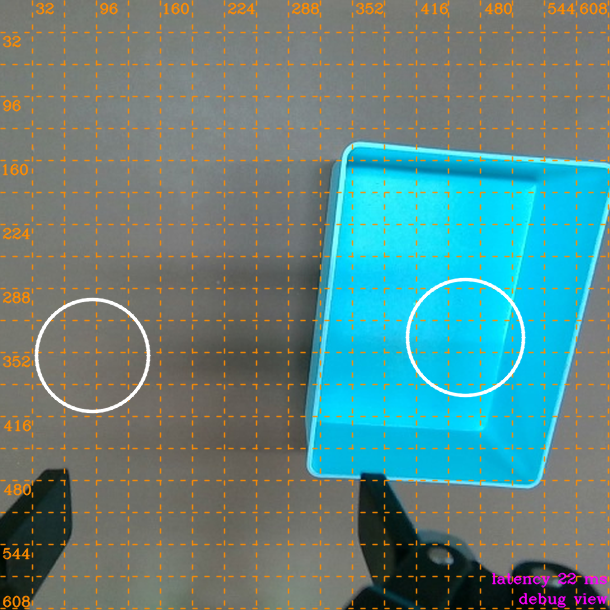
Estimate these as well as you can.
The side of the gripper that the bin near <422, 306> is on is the right.
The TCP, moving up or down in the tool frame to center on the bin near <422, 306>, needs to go 1.5 cm up.
